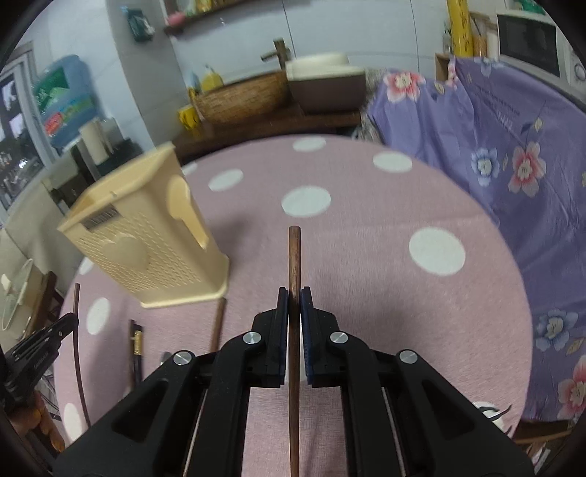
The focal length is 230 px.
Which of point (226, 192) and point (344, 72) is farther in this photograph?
point (344, 72)

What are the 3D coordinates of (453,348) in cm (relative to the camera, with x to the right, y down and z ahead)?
(14.2, 9.9, 14.5)

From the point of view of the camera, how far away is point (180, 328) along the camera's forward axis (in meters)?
0.216

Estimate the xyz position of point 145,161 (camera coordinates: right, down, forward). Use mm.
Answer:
(-145, -74, 177)

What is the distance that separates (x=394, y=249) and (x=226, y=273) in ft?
0.640

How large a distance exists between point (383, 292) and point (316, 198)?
0.172 metres

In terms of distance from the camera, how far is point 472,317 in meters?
0.156

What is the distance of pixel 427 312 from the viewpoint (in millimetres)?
177

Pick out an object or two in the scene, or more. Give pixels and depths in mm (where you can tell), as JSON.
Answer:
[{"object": "purple floral cloth", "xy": [513, 165]}, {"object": "holder", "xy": [147, 235], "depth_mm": 158}]

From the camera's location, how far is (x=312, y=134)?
66.9 centimetres

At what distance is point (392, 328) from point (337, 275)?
79mm

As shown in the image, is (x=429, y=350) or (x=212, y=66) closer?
(x=429, y=350)

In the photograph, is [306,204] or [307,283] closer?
[307,283]

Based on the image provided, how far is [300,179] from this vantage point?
365mm

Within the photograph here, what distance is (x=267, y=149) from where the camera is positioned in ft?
1.586

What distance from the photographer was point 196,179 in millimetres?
456

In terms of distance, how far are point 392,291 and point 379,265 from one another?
34 millimetres

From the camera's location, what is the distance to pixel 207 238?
0.226 metres
